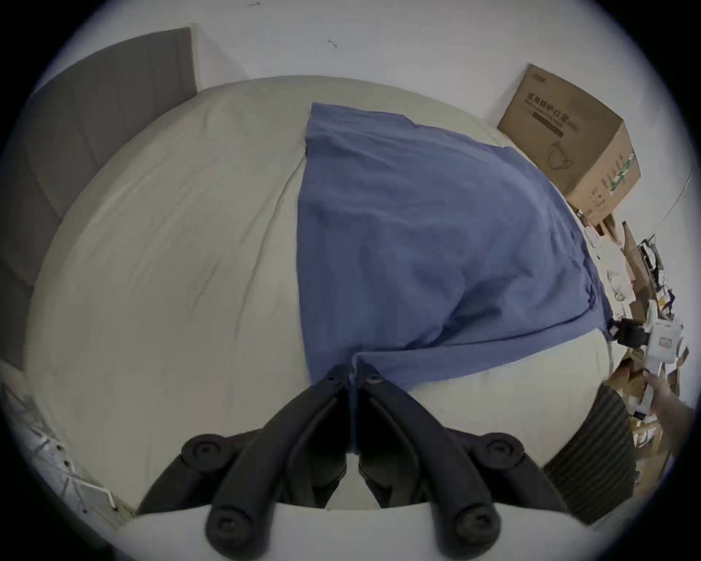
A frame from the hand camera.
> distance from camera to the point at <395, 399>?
Approx. 72 mm
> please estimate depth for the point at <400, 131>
Approx. 264 mm
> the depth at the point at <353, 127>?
Approx. 253 mm
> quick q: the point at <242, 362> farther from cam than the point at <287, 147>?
Nope
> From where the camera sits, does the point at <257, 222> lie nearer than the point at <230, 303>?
Nope
